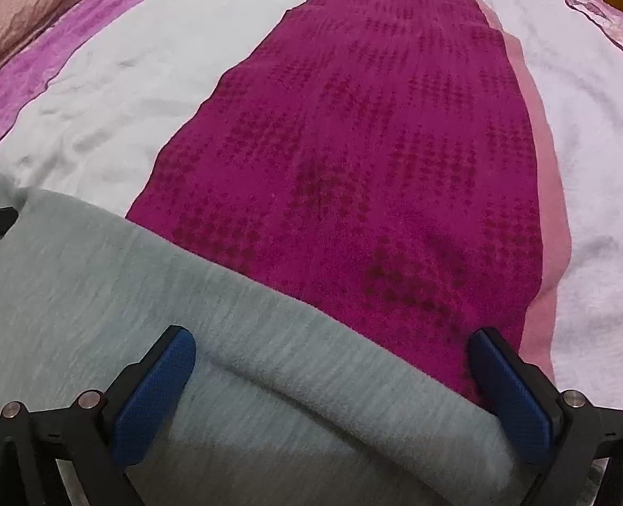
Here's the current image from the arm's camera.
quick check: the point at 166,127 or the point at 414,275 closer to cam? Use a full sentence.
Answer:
Of the point at 166,127 and the point at 414,275, the shallower in depth is the point at 414,275.
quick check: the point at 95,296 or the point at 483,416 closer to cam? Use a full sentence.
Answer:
Of the point at 95,296 and the point at 483,416, the shallower in depth is the point at 483,416.
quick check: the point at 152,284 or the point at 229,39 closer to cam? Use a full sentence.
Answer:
Of the point at 152,284 and the point at 229,39, the shallower in depth is the point at 152,284.
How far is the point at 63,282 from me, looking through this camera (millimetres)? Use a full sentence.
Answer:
The camera sees the point at 63,282 at a depth of 107 mm.
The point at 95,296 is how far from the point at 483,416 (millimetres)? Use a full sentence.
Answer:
The point at 483,416 and the point at 95,296 sit about 133 mm from each other.
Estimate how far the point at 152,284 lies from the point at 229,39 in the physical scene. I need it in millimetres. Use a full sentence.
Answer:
The point at 229,39 and the point at 152,284 are 199 mm apart.
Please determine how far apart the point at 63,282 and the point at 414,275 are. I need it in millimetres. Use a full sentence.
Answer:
The straight-line distance between the point at 63,282 and the point at 414,275 is 136 mm.
